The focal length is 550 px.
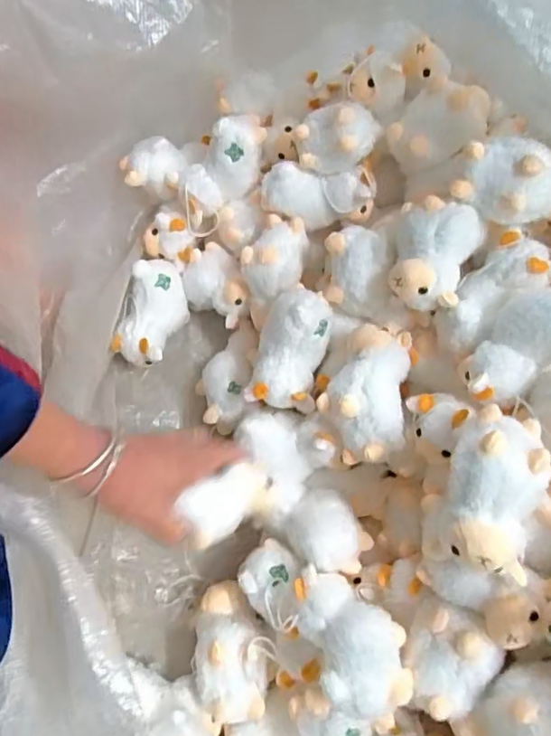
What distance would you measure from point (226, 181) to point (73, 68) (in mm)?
223

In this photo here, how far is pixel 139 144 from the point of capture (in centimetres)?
62.4

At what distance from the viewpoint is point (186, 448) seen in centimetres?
52.1

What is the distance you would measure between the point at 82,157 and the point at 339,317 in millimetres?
339

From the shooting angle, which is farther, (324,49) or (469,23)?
(324,49)

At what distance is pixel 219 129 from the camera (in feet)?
1.92

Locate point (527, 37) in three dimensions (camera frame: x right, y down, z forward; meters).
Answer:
(0.182, -0.239, 0.402)

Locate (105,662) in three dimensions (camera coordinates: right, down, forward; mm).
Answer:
(-110, 189, 357)

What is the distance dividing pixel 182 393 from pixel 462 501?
36.9 cm

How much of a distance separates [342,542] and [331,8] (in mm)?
470

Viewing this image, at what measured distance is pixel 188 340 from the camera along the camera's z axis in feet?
2.25

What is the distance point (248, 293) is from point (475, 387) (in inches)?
10.51

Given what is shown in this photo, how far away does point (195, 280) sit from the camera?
0.64 metres

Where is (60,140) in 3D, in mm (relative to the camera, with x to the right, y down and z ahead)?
(-223, -236, 577)

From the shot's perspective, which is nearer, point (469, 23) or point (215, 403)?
point (469, 23)

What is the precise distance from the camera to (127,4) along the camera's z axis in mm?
422

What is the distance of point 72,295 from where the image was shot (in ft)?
2.07

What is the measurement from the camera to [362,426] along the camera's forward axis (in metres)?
0.49

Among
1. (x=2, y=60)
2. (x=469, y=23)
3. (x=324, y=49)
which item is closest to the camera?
(x=2, y=60)

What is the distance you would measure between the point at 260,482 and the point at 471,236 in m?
0.30

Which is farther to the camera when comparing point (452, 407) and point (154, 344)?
point (154, 344)

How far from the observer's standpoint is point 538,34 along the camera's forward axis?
0.41 meters

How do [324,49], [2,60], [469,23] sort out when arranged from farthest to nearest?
[324,49]
[469,23]
[2,60]
